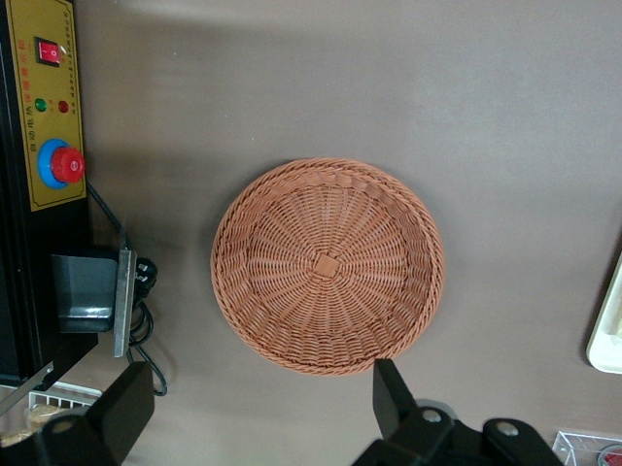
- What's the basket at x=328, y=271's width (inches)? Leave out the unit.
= 11.4
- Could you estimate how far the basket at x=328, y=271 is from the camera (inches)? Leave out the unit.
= 20.1
